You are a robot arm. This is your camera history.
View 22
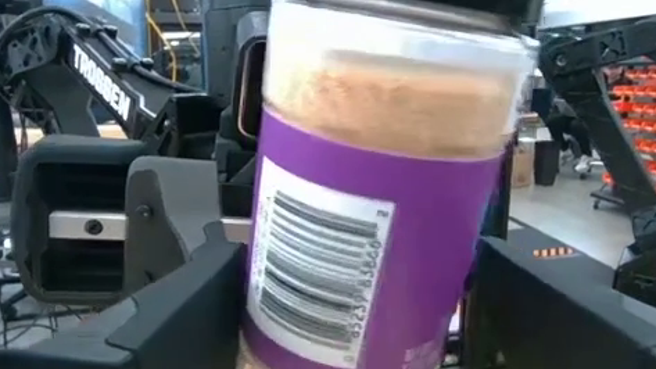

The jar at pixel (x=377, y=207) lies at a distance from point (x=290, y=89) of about 2 cm.
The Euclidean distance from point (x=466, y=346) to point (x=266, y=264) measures 48 cm.
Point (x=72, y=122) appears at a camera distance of 43 cm.
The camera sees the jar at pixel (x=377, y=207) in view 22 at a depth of 7 cm.
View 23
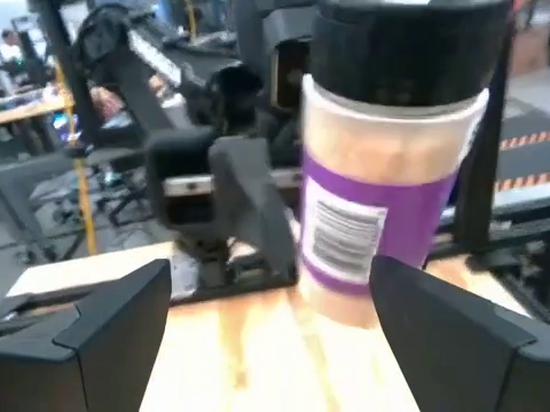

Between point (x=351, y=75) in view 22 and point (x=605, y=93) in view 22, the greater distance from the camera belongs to point (x=605, y=93) in view 22.
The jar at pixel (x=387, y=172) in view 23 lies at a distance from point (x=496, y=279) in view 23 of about 49 cm.
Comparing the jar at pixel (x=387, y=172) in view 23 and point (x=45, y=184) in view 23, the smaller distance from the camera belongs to the jar at pixel (x=387, y=172) in view 23.
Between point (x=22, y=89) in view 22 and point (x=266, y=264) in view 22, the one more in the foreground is point (x=266, y=264) in view 22.
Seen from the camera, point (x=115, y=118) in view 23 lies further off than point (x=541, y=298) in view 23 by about 27 cm.
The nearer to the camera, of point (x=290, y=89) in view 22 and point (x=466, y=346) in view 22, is point (x=290, y=89) in view 22.
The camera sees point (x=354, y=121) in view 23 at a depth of 9 cm.
